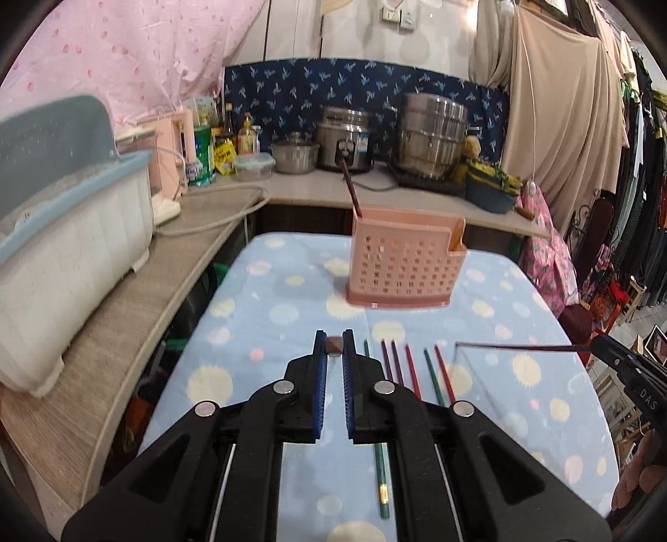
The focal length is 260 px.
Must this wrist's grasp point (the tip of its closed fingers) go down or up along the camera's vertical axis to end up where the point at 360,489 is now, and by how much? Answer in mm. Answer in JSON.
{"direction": "down", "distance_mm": 184}

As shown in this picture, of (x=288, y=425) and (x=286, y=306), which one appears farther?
(x=286, y=306)

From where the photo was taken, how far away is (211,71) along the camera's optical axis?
0.79 metres

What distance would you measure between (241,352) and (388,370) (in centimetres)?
19.6

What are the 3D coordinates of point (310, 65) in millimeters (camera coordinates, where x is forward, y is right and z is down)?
(910, -110, -950)

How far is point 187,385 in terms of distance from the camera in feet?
0.86

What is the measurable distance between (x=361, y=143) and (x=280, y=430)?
1002mm

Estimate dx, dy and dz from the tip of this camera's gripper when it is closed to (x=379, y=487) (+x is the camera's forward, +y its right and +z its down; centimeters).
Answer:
(5.5, 4.5, 18.4)

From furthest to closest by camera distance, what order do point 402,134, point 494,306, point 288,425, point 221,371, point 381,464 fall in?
1. point 402,134
2. point 494,306
3. point 221,371
4. point 381,464
5. point 288,425

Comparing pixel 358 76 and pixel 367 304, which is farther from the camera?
pixel 358 76

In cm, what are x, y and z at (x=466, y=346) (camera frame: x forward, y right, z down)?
(34.5, 20.4, 11.7)

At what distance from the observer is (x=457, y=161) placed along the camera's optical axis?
863mm

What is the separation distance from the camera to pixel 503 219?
2.583ft

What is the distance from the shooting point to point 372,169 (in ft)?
3.50

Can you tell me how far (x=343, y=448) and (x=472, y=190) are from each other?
0.94m

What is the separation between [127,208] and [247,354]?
268 millimetres

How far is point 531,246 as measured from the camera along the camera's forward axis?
0.85 m

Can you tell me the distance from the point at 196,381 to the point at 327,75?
4.093ft

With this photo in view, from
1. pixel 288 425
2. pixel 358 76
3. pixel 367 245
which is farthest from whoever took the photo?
pixel 358 76

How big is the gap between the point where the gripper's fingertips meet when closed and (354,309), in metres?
0.28

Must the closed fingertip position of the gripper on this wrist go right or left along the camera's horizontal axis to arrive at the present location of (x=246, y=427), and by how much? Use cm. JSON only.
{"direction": "left", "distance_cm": 2.3}

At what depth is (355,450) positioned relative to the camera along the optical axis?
22.3 centimetres

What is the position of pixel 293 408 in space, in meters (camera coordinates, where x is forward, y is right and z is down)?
(0.070, -0.013, 0.042)

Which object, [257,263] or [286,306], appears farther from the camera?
[257,263]

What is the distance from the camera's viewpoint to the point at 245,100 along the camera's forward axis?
1.02 metres

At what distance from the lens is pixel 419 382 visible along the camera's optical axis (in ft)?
0.97

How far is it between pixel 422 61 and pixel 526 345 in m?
1.37
